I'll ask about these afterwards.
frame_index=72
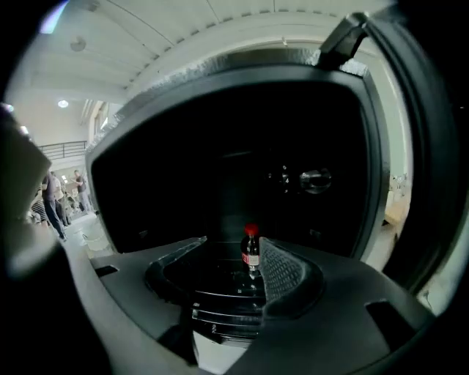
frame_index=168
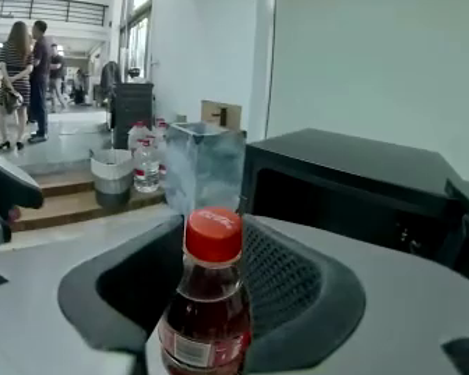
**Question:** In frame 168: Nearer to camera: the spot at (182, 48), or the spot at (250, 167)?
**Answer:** The spot at (250, 167)

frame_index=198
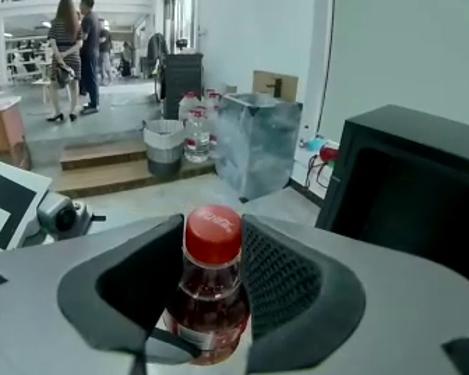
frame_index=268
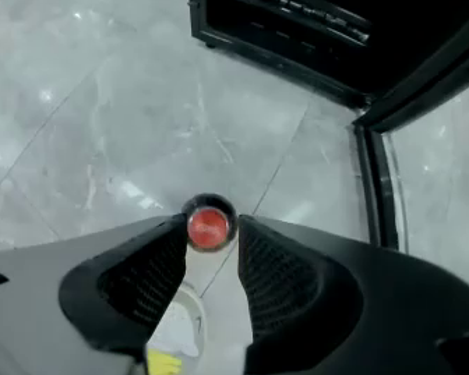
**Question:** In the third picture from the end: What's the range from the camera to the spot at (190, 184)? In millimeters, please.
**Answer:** 1649 mm

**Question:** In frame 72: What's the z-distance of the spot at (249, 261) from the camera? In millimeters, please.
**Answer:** 228 mm

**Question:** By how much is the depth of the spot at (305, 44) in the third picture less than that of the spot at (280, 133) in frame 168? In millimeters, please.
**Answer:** 462 mm

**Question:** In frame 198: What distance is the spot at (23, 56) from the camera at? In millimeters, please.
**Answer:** 3561 mm

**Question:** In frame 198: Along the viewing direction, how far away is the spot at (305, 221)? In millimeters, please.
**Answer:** 1657 mm

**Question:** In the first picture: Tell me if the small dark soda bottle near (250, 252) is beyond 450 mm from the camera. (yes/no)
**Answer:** No

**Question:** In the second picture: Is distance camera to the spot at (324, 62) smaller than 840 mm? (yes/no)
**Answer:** No

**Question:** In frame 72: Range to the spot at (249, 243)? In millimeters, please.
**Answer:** 233 mm

